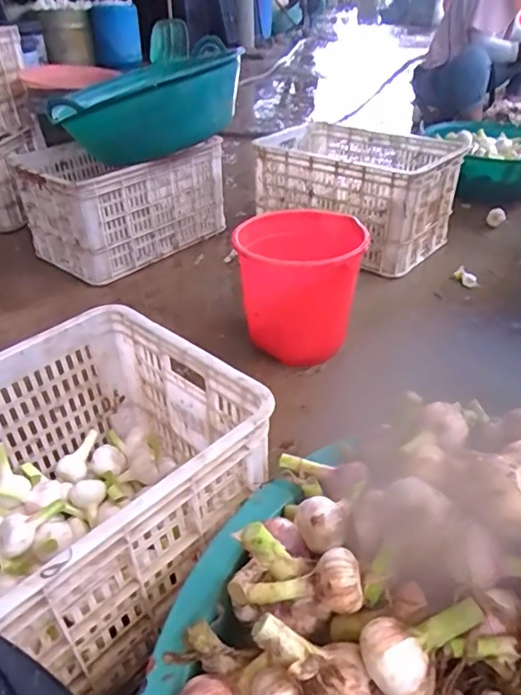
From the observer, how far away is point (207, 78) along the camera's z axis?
1354 millimetres

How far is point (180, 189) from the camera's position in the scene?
1.555 m

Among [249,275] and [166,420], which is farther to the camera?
[249,275]

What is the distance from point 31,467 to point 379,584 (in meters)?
0.573

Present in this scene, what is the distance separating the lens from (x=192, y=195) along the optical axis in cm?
159.7

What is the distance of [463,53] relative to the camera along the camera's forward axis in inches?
87.90

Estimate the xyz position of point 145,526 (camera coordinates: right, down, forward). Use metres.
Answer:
(-0.114, 0.179, 0.520)

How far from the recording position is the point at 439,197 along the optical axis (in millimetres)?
1463

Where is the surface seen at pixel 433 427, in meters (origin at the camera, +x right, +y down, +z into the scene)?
(0.194, 0.089, 0.584)

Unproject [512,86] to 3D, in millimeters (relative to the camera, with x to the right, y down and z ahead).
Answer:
(1166, -1209, 2414)

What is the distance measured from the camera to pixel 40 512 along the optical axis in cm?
70.2

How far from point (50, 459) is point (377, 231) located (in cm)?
101.1

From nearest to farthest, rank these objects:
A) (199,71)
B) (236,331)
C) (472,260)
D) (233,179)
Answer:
1. (236,331)
2. (199,71)
3. (472,260)
4. (233,179)

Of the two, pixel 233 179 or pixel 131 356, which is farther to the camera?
pixel 233 179

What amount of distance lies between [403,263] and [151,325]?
0.913 m

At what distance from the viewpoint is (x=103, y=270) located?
4.914ft

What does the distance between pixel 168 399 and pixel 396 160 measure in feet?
3.951

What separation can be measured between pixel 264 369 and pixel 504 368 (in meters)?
0.631

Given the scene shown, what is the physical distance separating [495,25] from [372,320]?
5.083 feet

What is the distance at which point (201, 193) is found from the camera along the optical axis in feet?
5.326

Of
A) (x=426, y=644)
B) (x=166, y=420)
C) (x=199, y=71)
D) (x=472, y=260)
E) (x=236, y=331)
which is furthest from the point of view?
(x=472, y=260)

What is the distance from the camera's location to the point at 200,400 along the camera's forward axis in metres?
0.733

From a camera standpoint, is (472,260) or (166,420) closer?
(166,420)
